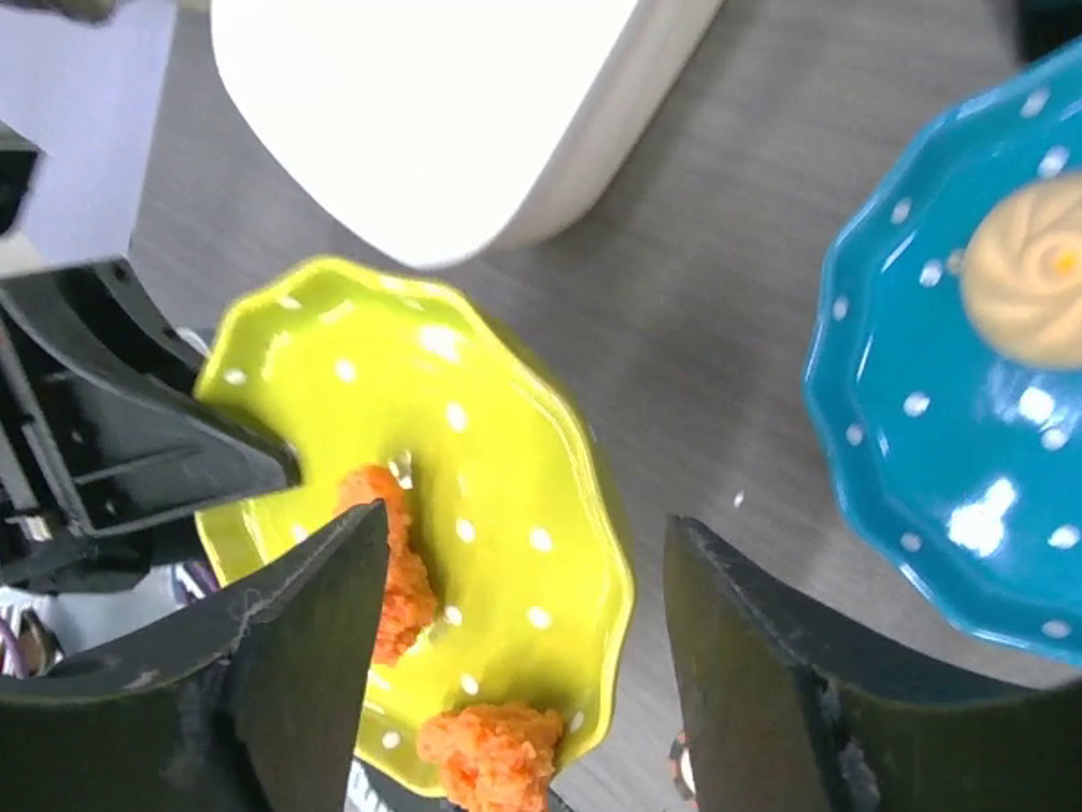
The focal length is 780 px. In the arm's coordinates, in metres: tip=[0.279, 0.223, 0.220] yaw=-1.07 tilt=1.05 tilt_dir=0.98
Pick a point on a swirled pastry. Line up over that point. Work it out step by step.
Swirled pastry: at (1075, 269)
Where the gripper would land: (831, 483)
Gap right in the picture ≈ 0.077 m
Gap up in the picture ≈ 0.065 m
Picture right, in the arm's axes = (cos(yaw), sin(yaw)) = (cos(-1.07), sin(-1.07)) = (0.480, -0.877)
Picture up, in the arm's axes = (-sin(yaw), cos(yaw)) = (0.877, 0.480)
Move = gap right × picture right + gap up × picture up = 0.077 × (0.480, -0.877) + 0.065 × (0.877, 0.480) = (0.094, -0.036) m
New position = tip + move = (0.279, 0.223) + (0.094, -0.036) = (0.373, 0.187) m
Length of the move = √(0.094² + (-0.036)²) = 0.101 m
Lined up already (within 0.02 m)? 0.101 ≥ 0.02, so no
